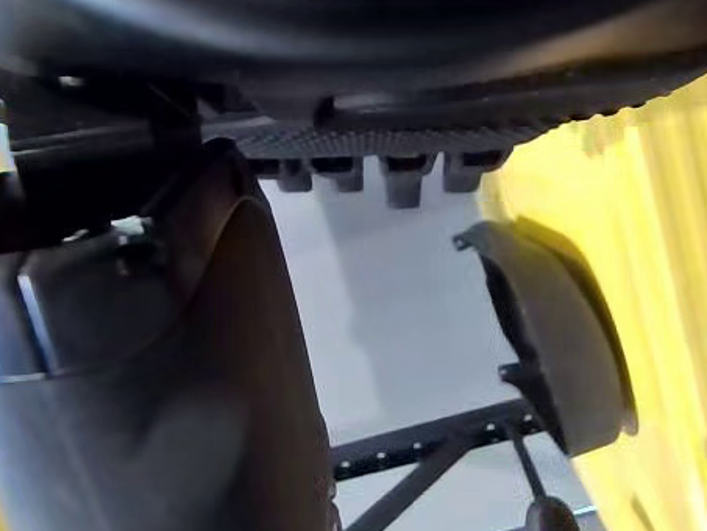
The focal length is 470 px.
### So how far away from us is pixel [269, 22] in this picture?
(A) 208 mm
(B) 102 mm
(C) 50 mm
C

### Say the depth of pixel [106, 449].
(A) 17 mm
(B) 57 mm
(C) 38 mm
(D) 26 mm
B

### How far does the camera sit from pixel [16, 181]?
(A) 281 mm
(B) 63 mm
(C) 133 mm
B

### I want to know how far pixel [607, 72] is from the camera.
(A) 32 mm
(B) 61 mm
B

